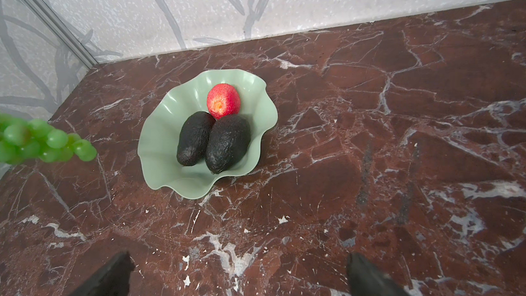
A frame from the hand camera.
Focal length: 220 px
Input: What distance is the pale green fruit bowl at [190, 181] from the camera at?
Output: 32 cm
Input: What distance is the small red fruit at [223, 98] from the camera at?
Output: 35 cm
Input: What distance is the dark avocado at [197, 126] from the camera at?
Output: 35 cm
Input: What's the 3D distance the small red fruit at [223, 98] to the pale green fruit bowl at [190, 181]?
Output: 13 cm
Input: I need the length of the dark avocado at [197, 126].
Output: 9 cm
